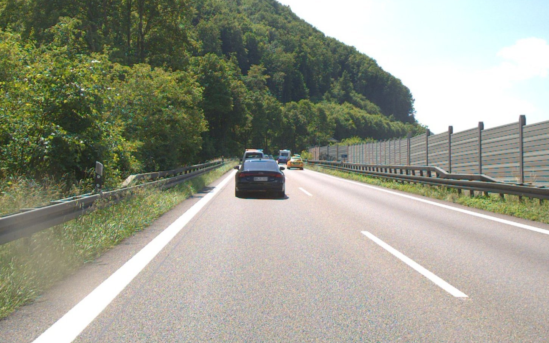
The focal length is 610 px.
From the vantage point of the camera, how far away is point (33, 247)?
7.80 m

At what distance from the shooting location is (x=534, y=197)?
18.3 m

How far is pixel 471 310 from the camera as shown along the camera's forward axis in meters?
6.24

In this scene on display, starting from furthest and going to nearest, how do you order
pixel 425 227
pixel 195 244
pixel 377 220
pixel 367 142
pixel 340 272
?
pixel 367 142
pixel 377 220
pixel 425 227
pixel 195 244
pixel 340 272

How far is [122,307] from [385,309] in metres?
2.70

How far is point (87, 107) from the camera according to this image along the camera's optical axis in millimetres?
14905

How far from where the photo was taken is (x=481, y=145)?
85.5 ft

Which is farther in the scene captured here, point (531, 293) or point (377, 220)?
point (377, 220)

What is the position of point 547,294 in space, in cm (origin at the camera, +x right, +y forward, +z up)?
(310, 702, -132)

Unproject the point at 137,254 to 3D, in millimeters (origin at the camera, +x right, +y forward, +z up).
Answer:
(-2079, 9309, -1200)

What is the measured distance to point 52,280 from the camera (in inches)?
281

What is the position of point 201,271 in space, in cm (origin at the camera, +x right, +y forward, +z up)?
(-95, 801, -125)

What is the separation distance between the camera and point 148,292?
6.73m

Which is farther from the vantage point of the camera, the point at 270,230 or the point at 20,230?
the point at 270,230

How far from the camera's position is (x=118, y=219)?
11.2 metres

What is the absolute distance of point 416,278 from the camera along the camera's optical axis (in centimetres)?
798

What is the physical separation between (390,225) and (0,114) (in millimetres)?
9997

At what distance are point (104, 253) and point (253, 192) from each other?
13.2 meters

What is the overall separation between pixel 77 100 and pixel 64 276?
8.09 metres

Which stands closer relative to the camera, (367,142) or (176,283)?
(176,283)

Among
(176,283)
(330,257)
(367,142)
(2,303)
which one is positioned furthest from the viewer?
(367,142)

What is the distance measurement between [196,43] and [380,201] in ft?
51.9

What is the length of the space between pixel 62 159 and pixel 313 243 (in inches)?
270
